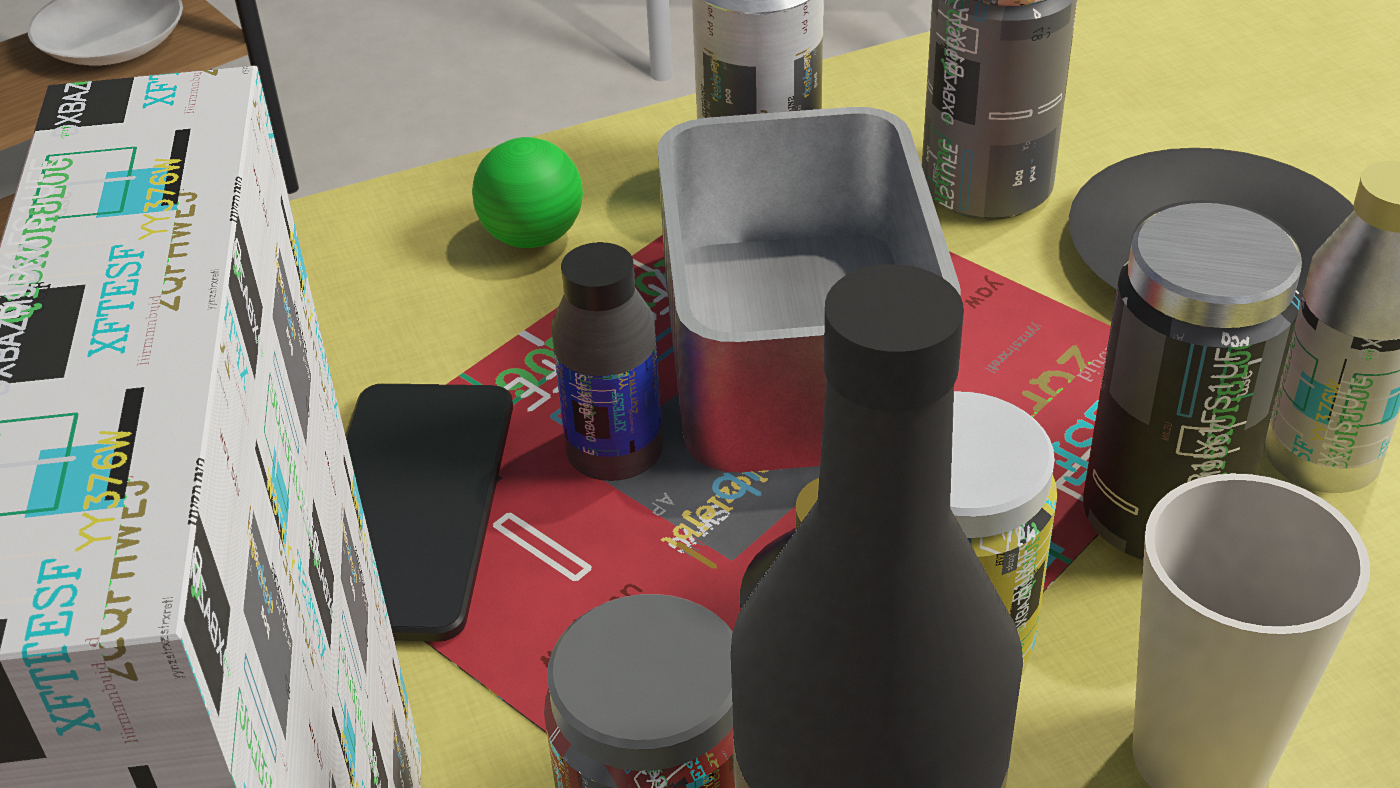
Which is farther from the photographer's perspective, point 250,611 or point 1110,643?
point 1110,643

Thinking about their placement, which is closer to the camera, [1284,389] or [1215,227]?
[1215,227]

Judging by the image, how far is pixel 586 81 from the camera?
217.3cm

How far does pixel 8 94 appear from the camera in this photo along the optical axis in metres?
1.82

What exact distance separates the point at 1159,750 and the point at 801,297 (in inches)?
12.36

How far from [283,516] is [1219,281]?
1.184ft

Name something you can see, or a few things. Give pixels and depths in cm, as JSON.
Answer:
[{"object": "bin", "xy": [778, 265], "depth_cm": 86.5}, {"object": "bottle", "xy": [606, 365], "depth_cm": 71.3}]

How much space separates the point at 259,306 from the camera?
0.42 meters

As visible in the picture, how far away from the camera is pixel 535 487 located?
0.76 m

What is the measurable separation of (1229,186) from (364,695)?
1.869 feet

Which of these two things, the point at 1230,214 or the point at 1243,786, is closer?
the point at 1243,786

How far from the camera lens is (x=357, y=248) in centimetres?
89.6

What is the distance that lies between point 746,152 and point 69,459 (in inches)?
21.34

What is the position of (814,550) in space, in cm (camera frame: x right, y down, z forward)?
(2.8, 3.8, 41.1)

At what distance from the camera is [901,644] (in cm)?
40.7

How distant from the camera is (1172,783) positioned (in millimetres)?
617

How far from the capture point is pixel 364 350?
833 mm

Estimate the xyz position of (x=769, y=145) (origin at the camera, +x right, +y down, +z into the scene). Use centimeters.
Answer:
(3.4, -12.3, 84.2)
